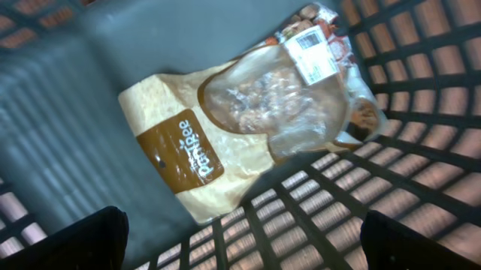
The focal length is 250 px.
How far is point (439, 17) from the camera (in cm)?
16.7
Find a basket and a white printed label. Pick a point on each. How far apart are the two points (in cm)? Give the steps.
Basket: at (408, 177), depth ≈ 16.9 cm
White printed label: at (308, 48), depth ≈ 21.6 cm
Offset in the image plane ≈ 12.1 cm
Depth offset = 21.6 - 16.9 = 4.7 cm
Straight-line distance = sqrt(offset in the image plane^2 + depth offset^2) = sqrt(12.1^2 + 4.7^2) = 13.0 cm
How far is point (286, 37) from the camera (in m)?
0.218
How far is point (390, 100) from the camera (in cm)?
23.2
